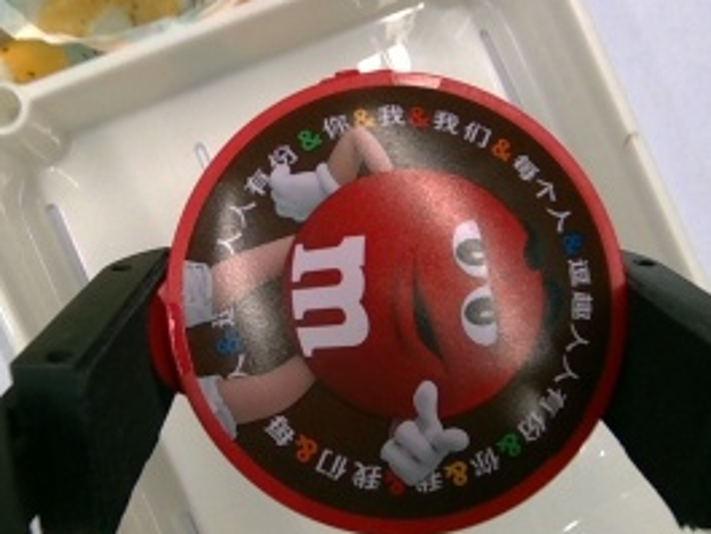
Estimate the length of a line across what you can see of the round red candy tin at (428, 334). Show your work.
Actual size ≈ 6.5 cm
Opposite edges: (233, 139), (561, 467)
Apparent size = √((561 − 233)² + (467 − 139)²) = 464 px
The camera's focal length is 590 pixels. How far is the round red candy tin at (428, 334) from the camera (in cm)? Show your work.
Distance = focal length × actual size ÷ apparent size = 590 × 6.5 ÷ 464 = 8.3 cm
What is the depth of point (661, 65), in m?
0.24
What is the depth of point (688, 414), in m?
0.07
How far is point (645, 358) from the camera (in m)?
0.08
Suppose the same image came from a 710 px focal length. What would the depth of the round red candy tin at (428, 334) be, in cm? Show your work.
Distance = focal length × actual size ÷ apparent size = 710 × 6.5 ÷ 464 = 9.9 cm
